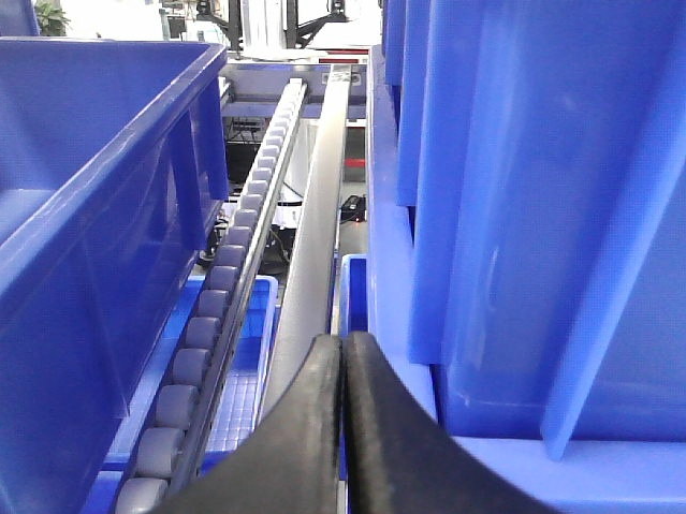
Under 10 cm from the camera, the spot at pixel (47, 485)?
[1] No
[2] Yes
1
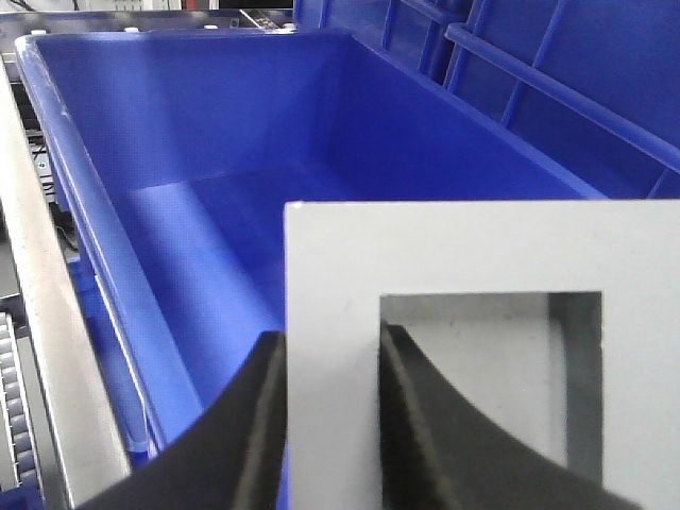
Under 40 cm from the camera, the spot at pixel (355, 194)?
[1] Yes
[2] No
2
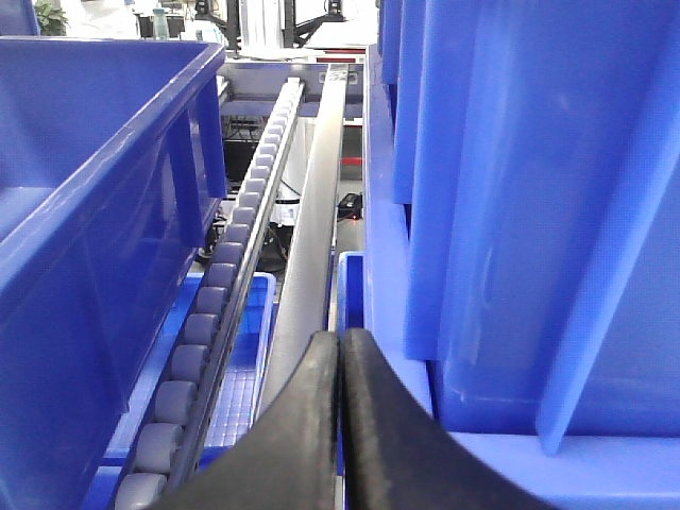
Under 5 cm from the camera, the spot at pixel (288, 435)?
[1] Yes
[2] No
2
